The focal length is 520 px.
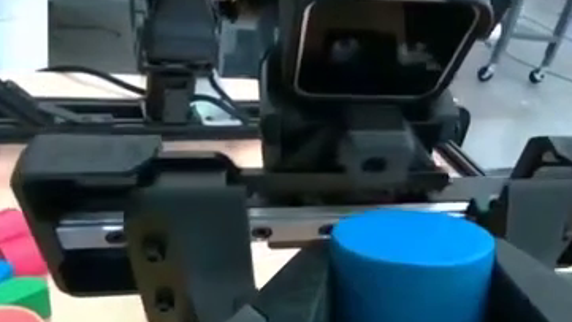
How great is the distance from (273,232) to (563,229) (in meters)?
0.09

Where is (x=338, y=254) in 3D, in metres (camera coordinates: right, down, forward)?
(0.009, 0.016, 0.090)

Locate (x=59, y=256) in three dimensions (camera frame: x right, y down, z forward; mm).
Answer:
(-63, 27, 154)

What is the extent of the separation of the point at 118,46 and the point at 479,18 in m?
2.74

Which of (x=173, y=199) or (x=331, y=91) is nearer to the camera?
(x=173, y=199)

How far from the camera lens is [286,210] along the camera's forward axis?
0.16 metres

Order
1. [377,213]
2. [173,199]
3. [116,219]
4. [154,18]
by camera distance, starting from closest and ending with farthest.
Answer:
[377,213], [173,199], [116,219], [154,18]

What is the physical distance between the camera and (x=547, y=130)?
3.01 m

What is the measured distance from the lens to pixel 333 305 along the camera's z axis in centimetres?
9.0

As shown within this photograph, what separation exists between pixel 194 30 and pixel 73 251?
1.429 feet

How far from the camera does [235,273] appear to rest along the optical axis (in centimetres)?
13.3

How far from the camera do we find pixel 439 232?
9.4cm

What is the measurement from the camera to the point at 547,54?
380.4cm

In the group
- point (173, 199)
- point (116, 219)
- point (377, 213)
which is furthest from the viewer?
point (116, 219)

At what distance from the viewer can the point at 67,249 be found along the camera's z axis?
15.5cm

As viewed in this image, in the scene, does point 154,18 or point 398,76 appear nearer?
point 398,76

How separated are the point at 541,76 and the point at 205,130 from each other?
3.88 meters

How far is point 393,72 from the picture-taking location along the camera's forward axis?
0.15 meters

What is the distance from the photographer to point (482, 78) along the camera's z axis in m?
3.60

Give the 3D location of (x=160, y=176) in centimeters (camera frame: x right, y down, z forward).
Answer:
(-3.2, 0.4, 14.0)

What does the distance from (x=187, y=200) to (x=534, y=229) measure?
0.315ft

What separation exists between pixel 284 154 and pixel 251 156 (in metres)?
0.47
